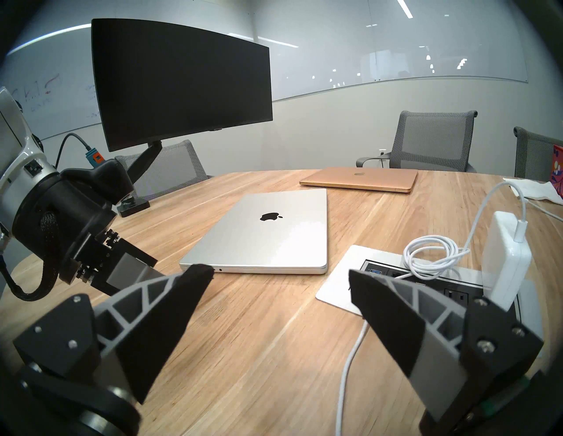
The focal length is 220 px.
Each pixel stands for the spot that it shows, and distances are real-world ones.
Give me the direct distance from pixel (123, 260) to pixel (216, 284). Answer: ~14.9 cm.
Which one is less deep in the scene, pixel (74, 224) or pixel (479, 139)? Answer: Pixel (74, 224).
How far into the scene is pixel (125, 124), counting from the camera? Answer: ~52.8 cm.
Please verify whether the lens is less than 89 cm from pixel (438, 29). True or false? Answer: False.
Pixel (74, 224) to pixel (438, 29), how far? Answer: ~241.7 cm.
